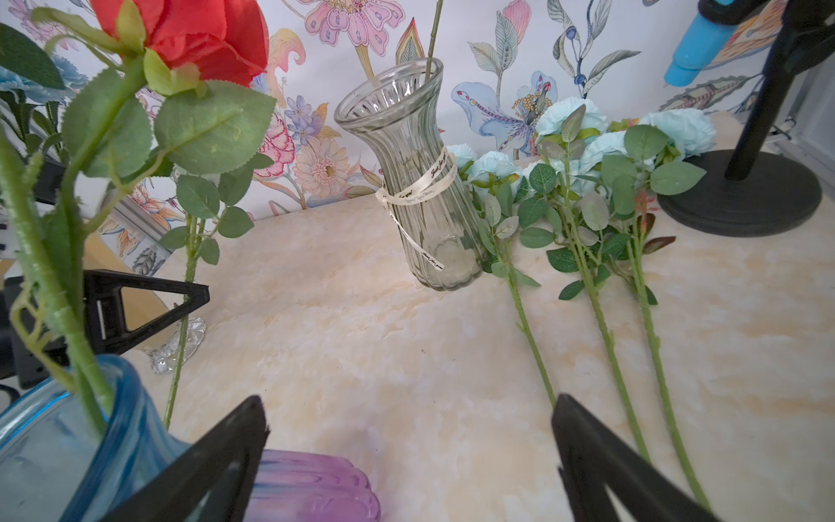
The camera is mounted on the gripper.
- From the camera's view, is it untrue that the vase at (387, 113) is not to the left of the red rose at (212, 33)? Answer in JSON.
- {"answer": "no"}
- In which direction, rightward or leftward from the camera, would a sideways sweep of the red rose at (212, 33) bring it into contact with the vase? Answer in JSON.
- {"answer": "rightward"}
